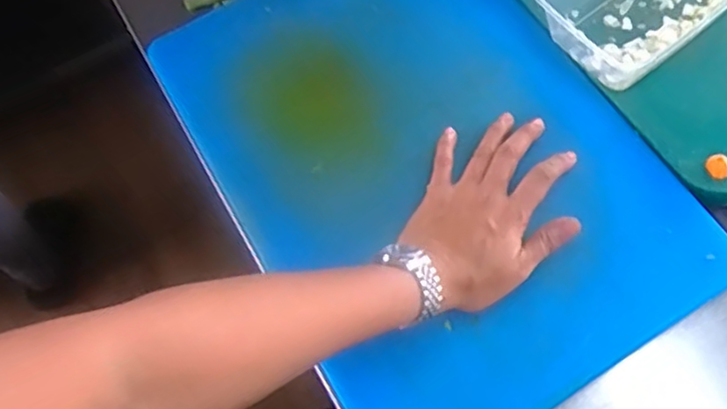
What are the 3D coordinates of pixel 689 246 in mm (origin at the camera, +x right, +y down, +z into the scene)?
(240, 31, 472)

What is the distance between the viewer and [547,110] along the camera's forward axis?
21.13 inches

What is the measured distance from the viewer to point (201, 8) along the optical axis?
65.3 cm

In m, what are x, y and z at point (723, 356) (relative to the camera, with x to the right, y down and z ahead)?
(0.264, 0.112, 0.467)

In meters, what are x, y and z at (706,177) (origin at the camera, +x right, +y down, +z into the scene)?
(0.259, -0.020, 0.483)

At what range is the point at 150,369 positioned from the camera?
30.2cm

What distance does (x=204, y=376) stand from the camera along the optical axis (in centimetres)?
32.4

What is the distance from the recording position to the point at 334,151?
55.0cm

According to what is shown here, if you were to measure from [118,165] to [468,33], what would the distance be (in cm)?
117.4

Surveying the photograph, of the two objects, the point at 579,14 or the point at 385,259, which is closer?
the point at 385,259

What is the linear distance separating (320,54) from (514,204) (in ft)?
0.704

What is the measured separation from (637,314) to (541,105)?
184 mm

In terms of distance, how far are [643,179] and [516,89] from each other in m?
0.127

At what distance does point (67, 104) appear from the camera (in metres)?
1.470

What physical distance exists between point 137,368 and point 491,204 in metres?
0.271

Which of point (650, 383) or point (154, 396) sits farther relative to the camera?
point (650, 383)

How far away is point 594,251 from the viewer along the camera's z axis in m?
0.488

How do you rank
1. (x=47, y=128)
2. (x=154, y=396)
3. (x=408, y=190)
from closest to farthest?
(x=154, y=396), (x=408, y=190), (x=47, y=128)

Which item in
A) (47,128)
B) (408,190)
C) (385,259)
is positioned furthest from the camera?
(47,128)

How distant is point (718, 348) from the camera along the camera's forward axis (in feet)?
1.542

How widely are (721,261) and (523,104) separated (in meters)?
0.194

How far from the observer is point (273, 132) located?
0.564 meters

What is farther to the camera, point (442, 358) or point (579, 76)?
point (579, 76)
